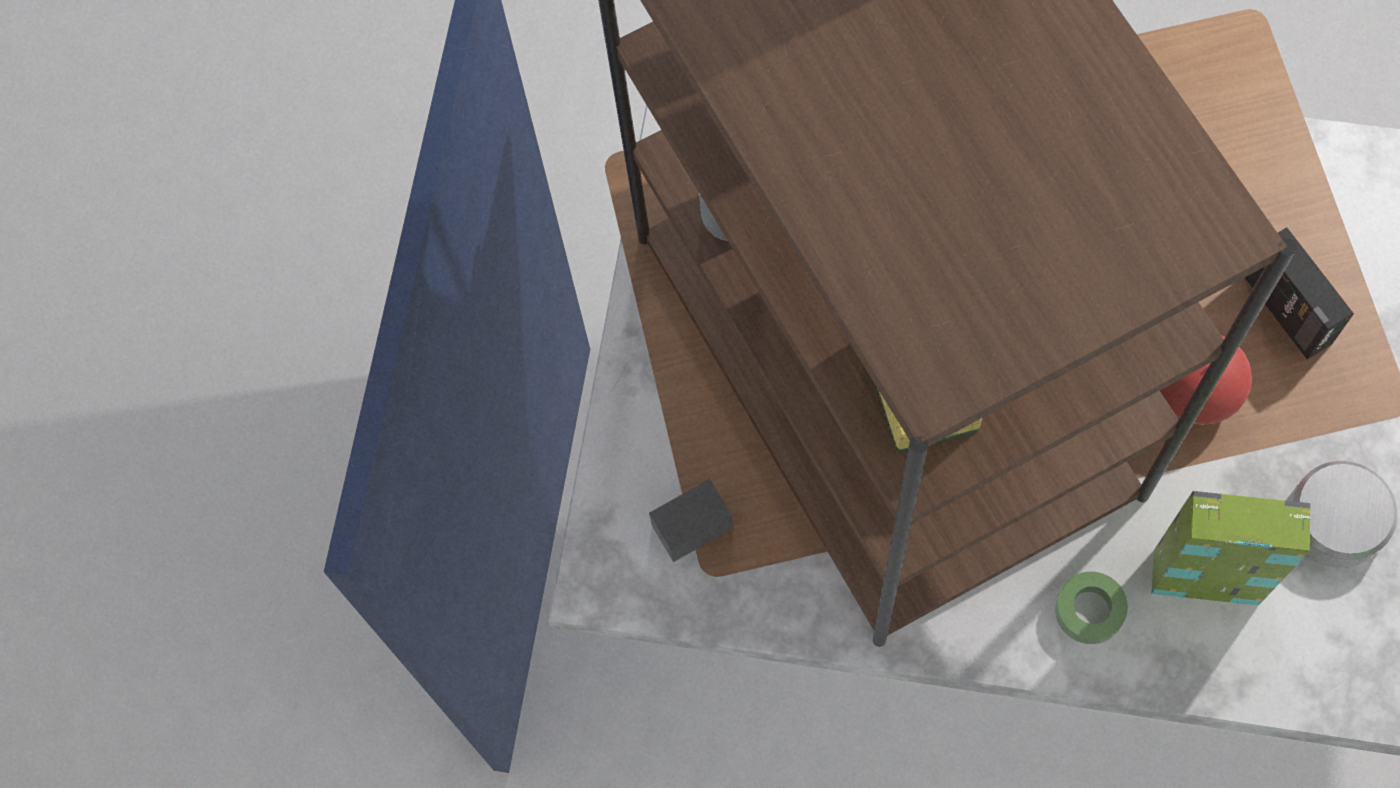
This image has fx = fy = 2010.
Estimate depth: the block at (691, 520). about 1.68 m
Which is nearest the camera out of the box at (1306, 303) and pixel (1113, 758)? the box at (1306, 303)
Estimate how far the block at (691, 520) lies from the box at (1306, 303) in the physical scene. about 0.55 m
